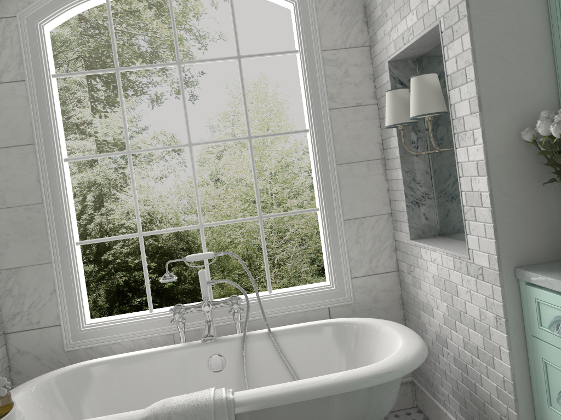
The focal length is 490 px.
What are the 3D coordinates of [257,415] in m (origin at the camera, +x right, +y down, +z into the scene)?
(-0.10, 0.96, 2.06)

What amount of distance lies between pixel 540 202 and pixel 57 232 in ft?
8.60

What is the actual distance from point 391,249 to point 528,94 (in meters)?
1.46

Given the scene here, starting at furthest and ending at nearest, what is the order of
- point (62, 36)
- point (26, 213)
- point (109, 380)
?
1. point (62, 36)
2. point (26, 213)
3. point (109, 380)

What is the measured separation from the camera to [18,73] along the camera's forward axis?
9.59ft

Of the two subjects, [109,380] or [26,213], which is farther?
[26,213]

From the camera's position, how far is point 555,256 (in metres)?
2.05

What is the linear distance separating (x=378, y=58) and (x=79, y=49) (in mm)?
6310

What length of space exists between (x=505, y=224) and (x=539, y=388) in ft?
2.22

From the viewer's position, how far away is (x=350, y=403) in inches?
83.8

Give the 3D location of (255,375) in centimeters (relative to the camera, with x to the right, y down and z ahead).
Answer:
(-14, 107, 279)

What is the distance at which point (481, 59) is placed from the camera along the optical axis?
2.00 meters

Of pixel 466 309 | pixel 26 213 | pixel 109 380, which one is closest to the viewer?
pixel 466 309

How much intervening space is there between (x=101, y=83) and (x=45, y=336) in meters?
5.78

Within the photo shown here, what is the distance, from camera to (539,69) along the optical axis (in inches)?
80.1

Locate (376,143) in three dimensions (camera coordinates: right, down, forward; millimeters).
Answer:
(634, -308, 3198)

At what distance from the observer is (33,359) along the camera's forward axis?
294cm

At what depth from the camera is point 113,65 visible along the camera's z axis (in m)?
7.91

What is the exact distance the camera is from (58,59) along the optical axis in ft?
25.6

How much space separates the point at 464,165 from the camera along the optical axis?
2.18 meters

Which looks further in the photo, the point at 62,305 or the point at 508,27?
the point at 62,305

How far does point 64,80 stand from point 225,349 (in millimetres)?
6512

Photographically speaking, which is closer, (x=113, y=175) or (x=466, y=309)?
(x=466, y=309)
